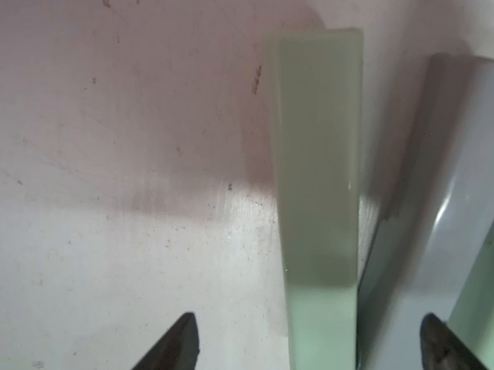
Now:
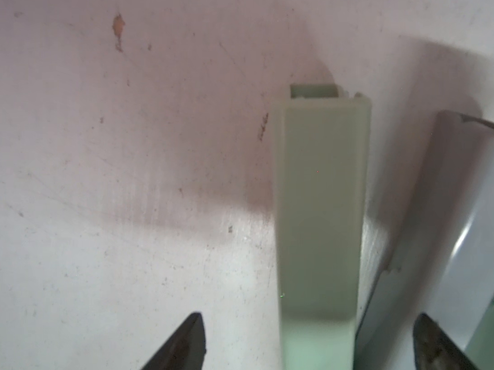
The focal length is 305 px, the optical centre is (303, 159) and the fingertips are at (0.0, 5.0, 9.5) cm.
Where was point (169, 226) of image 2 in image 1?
[169, 187]
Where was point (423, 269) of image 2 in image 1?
[417, 217]
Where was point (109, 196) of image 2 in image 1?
[106, 158]
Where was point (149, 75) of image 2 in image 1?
[138, 30]
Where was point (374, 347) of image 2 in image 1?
[375, 299]
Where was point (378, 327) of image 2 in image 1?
[379, 277]
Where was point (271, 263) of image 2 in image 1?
[272, 219]
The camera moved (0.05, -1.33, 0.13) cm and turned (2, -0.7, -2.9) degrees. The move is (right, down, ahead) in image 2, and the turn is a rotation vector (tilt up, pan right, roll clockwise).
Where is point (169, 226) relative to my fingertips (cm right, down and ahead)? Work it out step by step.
Match in image 1: (169, 187)
Lens distortion: small
Without the rotation = (169, 187) rotated by (-2, 0.7, 2.9) degrees = (171, 191)
Parallax in y = 191 − 226 = -35 px
Pixels from centre = 191 − 159 = 32 px
Depth = (focal length × move down − pixels from centre × move ahead) ÷ parallax = (305 × (-1.33) − 32 × 0.13) ÷ (-35) = (-405.65 − 4.16) ÷ (-35) = -409.81 ÷ (-35) = 11.7 cm
Right of the camera ≈ -5.2 cm
Down from the camera ≈ 2.4 cm
Offset = (right, down, depth) − fingertips = (-5.2, 2.4, 11.7) − (0.0, 5.0, 9.5) = (-5.2, -2.6, 2.2) cm
Between the fingers? no
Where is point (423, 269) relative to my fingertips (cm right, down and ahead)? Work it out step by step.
Match in image 1: (417, 217)
Lens distortion: small, but non-square pixels can throw off triangulation
Depth ≈ 10.5 cm
Right of the camera ≈ 4.1 cm
Down from the camera ≈ 3.5 cm
Offset = (right, down, depth) − fingertips = (4.1, 3.5, 10.5) − (0.0, 5.0, 9.5) = (4.1, -1.5, 1.0) cm
Between the fingers? no
